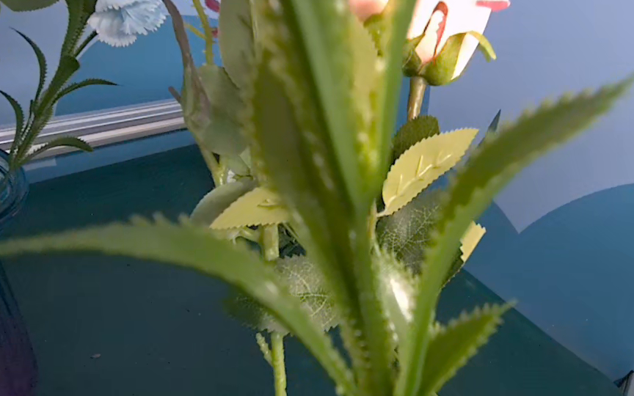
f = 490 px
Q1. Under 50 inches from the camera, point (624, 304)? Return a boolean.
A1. true

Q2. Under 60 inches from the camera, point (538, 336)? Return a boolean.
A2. true

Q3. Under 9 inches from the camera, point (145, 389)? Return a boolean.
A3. false

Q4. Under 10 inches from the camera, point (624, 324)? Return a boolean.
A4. false

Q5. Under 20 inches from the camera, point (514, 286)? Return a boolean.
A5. false

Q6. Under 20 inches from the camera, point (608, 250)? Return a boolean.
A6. false

